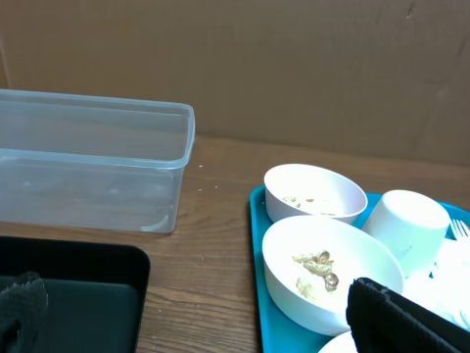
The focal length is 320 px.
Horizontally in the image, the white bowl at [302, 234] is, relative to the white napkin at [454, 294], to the left.
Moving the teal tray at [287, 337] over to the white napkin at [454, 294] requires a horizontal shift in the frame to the right.
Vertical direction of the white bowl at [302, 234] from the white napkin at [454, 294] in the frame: up
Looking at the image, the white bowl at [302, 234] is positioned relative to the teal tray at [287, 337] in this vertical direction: up.
